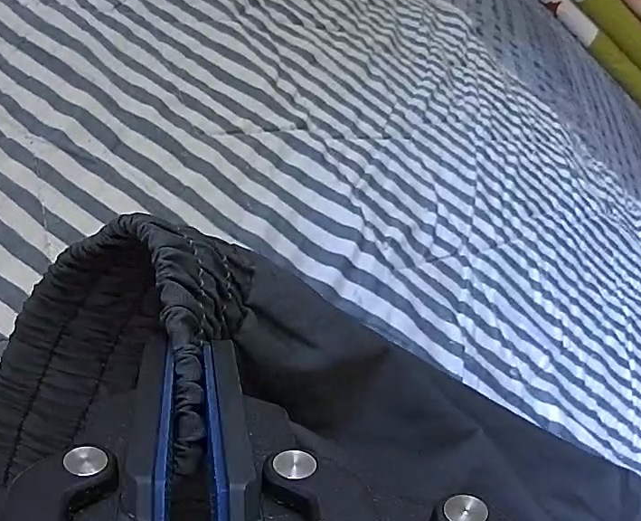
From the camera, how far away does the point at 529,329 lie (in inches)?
16.60

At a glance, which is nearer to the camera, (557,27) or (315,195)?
(315,195)

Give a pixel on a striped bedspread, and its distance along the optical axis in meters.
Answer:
[5,96], 0.253 meters

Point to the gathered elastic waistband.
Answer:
(186, 259)

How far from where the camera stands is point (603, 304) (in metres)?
0.525

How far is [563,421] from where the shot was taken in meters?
0.392

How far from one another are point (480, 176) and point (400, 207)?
13.7 centimetres

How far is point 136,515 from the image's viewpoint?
6.6 cm

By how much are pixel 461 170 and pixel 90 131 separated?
1.029ft

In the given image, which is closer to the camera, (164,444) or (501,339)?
(164,444)

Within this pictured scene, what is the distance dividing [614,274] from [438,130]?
288 millimetres

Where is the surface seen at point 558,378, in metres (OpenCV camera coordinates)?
(0.196, 0.097, 0.419)

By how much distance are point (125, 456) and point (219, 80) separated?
31.8 cm

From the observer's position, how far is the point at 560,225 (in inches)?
21.35

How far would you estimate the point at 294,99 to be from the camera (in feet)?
1.277

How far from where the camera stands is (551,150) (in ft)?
2.045

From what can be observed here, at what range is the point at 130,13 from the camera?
338 mm

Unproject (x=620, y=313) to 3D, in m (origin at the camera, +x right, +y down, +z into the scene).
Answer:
(0.330, 0.063, 0.543)

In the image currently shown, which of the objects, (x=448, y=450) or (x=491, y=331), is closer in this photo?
(x=448, y=450)
